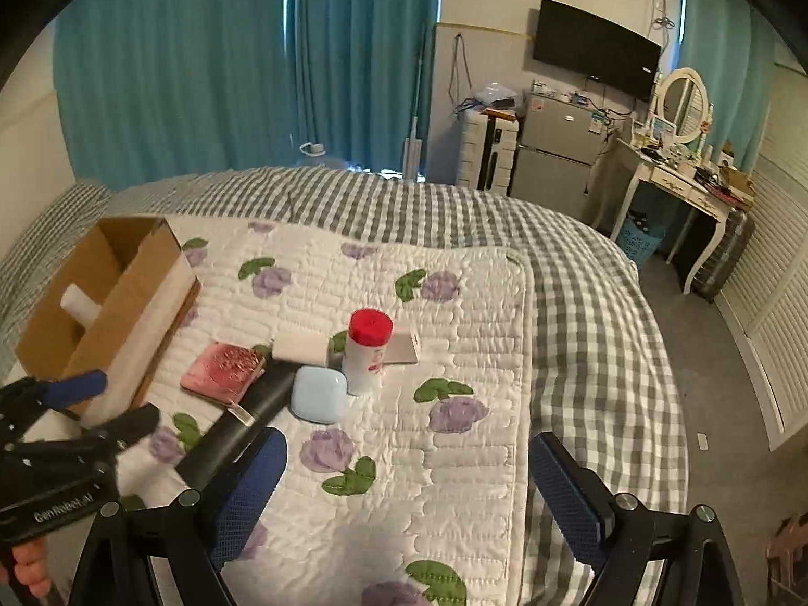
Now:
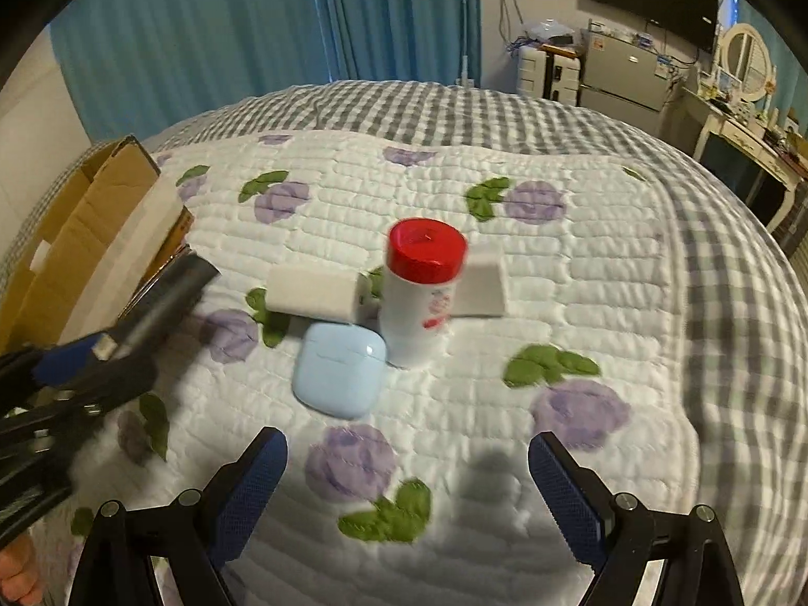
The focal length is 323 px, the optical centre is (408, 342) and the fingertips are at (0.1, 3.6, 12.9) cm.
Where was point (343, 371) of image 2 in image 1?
[321, 395]
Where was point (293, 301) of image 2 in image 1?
[287, 353]
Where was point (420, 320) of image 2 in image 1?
[366, 367]
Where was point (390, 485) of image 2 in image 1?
[352, 461]
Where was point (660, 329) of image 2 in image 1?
[514, 364]
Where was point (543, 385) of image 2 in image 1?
[436, 400]
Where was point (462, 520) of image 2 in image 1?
[394, 477]
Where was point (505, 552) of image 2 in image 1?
[420, 491]
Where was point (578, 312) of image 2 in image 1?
[462, 358]
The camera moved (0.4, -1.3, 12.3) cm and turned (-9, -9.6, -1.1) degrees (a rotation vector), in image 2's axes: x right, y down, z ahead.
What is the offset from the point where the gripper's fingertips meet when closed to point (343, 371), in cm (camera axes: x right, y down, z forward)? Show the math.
Same point in image 1: (321, 395)
Lens distortion: too large to triangulate
Depth: about 16.2 cm
Right of the camera = (x - centre x) * depth / focal length = (343 - 408) * 16.2 / 323 = -3.3 cm
Down from the camera = (y - centre y) * depth / focal length = (371 - 342) * 16.2 / 323 = 1.5 cm
Offset = (right, down, depth) - fingertips = (-3.3, 1.5, 16.2) - (0.1, 3.6, 12.9) = (-3.4, -2.1, 3.3) cm
Would the fingertips close on that exact spot? no
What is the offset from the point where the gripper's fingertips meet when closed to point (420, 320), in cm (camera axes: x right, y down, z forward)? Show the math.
Same point in image 1: (366, 367)
Lens distortion: small
Corrected for the turn = (366, 367) rotated by (9, 9.6, 1.1) degrees = (420, 316)
Parallax in y = 316 - 320 = -4 px, too small to triangulate
Depth: about 15.2 cm
Right of the camera = (x - centre x) * depth / focal length = (420 - 408) * 15.2 / 323 = 0.6 cm
Down from the camera = (y - centre y) * depth / focal length = (320 - 342) * 15.2 / 323 = -1.0 cm
Offset = (right, down, depth) - fingertips = (0.6, -1.0, 15.2) - (0.1, 3.6, 12.9) = (0.5, -4.6, 2.3) cm
Would the fingertips close on that exact spot? no
